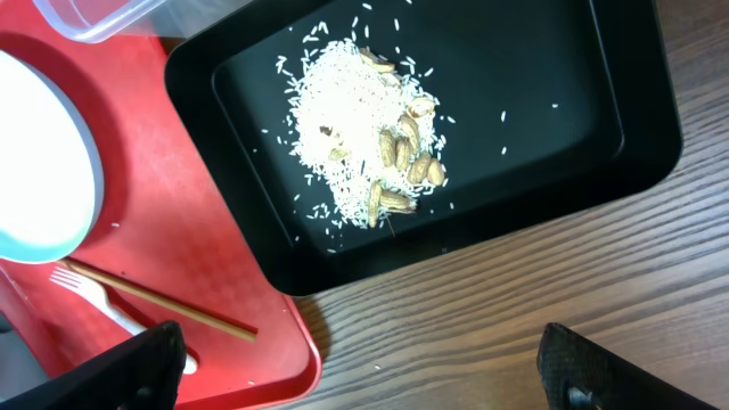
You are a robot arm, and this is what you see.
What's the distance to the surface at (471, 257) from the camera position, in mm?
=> 284 millimeters
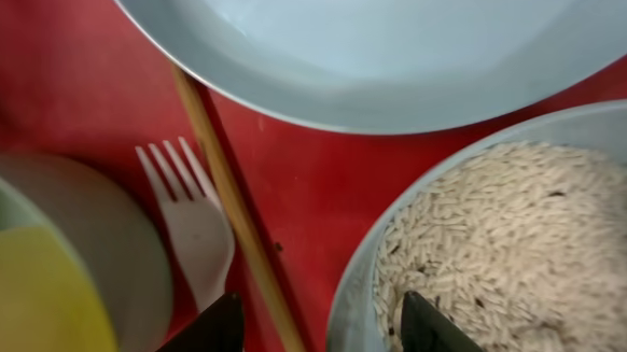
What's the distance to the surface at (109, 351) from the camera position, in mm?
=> 98 millimeters
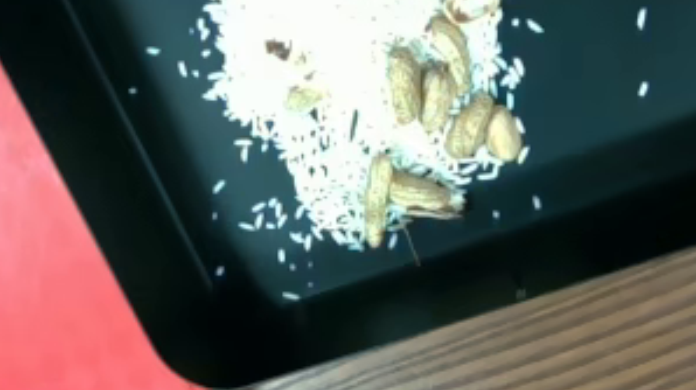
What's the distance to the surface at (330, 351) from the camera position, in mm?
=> 269 millimeters
